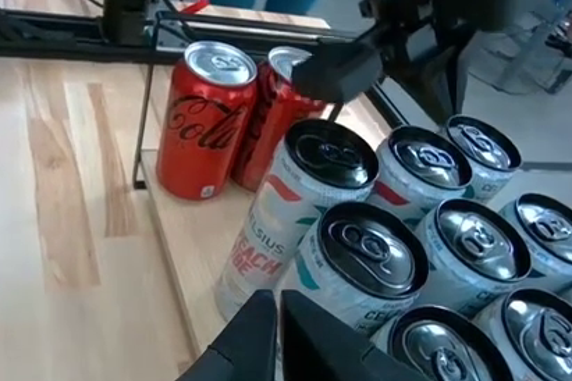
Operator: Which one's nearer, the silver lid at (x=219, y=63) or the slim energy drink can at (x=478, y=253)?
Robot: slim energy drink can
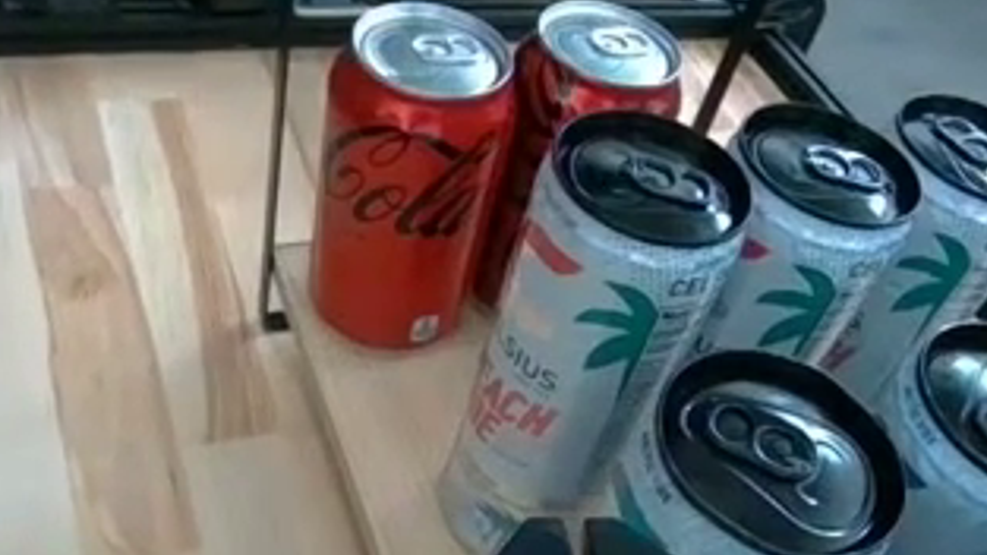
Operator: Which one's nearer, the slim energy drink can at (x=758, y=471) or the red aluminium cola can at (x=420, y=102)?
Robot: slim energy drink can
